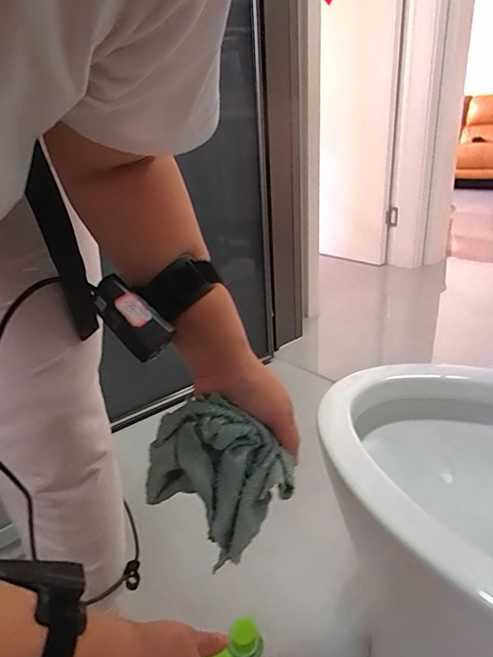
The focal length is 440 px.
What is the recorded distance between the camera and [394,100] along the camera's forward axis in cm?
244.0

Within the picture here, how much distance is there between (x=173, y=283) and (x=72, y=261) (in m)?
0.145

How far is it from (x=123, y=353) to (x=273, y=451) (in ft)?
1.518

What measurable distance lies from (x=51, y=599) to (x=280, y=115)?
147.4cm

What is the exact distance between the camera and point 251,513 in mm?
330

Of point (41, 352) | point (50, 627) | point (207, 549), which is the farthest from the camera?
point (207, 549)

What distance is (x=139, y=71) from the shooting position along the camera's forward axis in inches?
8.87

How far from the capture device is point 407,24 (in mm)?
2333

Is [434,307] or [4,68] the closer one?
[4,68]

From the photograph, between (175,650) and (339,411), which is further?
(339,411)

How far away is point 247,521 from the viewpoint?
330mm

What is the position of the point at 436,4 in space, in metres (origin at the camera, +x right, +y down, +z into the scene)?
(0.975, -1.665, 2.272)

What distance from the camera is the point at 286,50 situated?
4.533 feet

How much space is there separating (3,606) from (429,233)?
2721mm

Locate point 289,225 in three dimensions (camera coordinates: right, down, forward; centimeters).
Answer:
(14.7, -35.4, 151.4)

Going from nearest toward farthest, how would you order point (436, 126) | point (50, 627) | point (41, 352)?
point (50, 627) < point (41, 352) < point (436, 126)

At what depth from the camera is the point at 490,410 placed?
586mm

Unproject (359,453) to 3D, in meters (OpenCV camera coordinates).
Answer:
(0.120, 0.132, 0.468)

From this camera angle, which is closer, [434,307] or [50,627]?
[50,627]

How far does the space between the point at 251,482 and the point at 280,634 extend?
0.474m

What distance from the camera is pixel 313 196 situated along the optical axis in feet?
5.575

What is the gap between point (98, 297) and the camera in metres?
0.341

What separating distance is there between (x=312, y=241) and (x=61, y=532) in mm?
1480
